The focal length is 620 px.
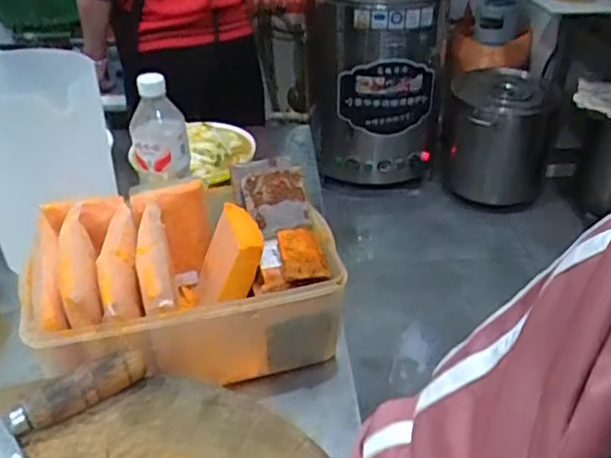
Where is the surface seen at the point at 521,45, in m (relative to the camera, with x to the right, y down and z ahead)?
(0.755, -0.642, 2.134)

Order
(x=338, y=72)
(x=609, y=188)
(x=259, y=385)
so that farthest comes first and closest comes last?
(x=609, y=188) → (x=338, y=72) → (x=259, y=385)

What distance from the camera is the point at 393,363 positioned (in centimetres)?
172.1

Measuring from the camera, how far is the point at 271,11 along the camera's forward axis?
2.235 meters

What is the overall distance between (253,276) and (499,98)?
157.4cm

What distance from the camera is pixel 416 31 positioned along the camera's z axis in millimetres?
1858

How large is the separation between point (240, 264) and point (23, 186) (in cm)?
29.5

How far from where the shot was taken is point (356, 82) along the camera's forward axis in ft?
6.621

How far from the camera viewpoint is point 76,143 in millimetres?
734

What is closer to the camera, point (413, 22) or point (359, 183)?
point (413, 22)

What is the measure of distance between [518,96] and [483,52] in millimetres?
198

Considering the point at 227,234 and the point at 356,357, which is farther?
the point at 356,357

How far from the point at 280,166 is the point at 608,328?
57.7 cm

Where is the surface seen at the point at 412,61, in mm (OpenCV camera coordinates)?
(345, -541, 1985)

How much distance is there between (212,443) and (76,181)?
1.357 feet

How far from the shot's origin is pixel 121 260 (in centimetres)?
61.9

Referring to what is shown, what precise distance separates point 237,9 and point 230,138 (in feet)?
1.602

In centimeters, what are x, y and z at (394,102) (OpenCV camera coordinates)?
(30.1, -42.5, 207.4)

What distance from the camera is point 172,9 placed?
1280mm

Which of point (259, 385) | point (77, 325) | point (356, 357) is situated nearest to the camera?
point (77, 325)

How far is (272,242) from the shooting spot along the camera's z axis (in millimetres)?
705

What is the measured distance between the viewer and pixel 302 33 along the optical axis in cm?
200.7

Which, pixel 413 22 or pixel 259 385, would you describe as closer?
pixel 259 385
